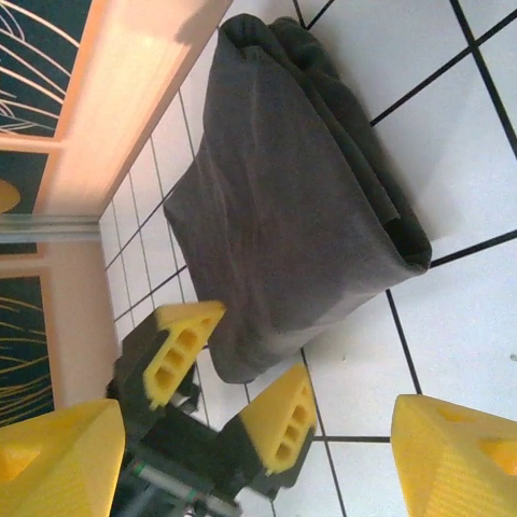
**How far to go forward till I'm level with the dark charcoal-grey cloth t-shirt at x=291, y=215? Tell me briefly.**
Close to 7.7 inches.

